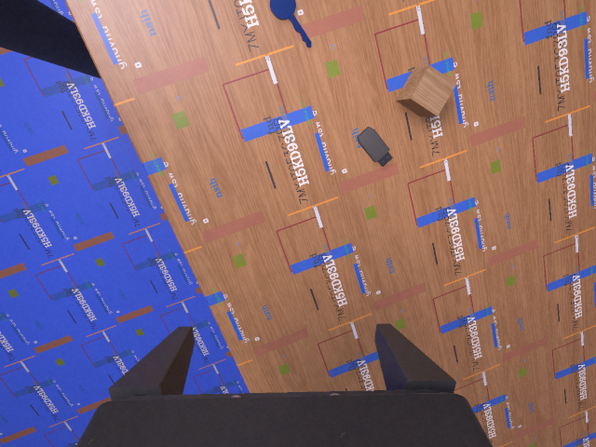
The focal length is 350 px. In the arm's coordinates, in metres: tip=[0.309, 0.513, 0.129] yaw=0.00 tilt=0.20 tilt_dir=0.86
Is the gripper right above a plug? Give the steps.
Plug: pixel (374, 146)
Going straight down, the gripper lands at: (260, 220)
Offset right in the picture ≈ 0.117 m
Offset up in the picture ≈ 0.076 m
Picture right, in the arm's axes = (cos(yaw), sin(yaw)) = (cos(0.00), sin(0.00)) = (1.000, 0.000)
Picture up, in the arm's axes = (-sin(yaw), cos(yaw)) = (0.000, 1.000)
Move = offset right × picture right + offset up × picture up = 0.117 × (1.000, 0.000) + 0.076 × (0.000, 1.000) = (0.117, 0.076) m
Goal = tip + move = (0.309, 0.513) + (0.117, 0.076) = (0.426, 0.589) m
Length of the move = √(0.117² + 0.076²) = 0.140 m
Lined up (within 0.02 m)? 0.140 ≥ 0.02, so no
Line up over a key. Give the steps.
Key: pixel (286, 13)
Going straight down, the gripper lands at: (260, 220)
Offset right in the picture ≈ 0.027 m
Offset up in the picture ≈ 0.192 m
Picture right, in the arm's axes = (cos(yaw), sin(yaw)) = (cos(0.00), sin(0.00)) = (1.000, 0.000)
Picture up, in the arm's axes = (-sin(yaw), cos(yaw)) = (0.000, 1.000)
Move = offset right × picture right + offset up × picture up = 0.027 × (1.000, 0.000) + 0.192 × (0.000, 1.000) = (0.027, 0.192) m
Goal = tip + move = (0.309, 0.513) + (0.027, 0.192) = (0.336, 0.705) m
Length of the move = √(0.027² + 0.192²) = 0.194 m
Lined up before moving (within 0.02 m)? 0.194 ≥ 0.02, so no
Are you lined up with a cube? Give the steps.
Cube: pixel (426, 91)
Going straight down, the gripper lands at: (260, 220)
Offset right in the picture ≈ 0.153 m
Offset up in the picture ≈ 0.127 m
Picture right, in the arm's axes = (cos(yaw), sin(yaw)) = (cos(0.00), sin(0.00)) = (1.000, 0.000)
Picture up, in the arm's axes = (-sin(yaw), cos(yaw)) = (0.000, 1.000)
Move = offset right × picture right + offset up × picture up = 0.153 × (1.000, 0.000) + 0.127 × (0.000, 1.000) = (0.153, 0.127) m
Goal = tip + move = (0.309, 0.513) + (0.153, 0.127) = (0.462, 0.640) m
Length of the move = √(0.153² + 0.127²) = 0.199 m
Lined up (within 0.02 m)? 0.199 ≥ 0.02, so no
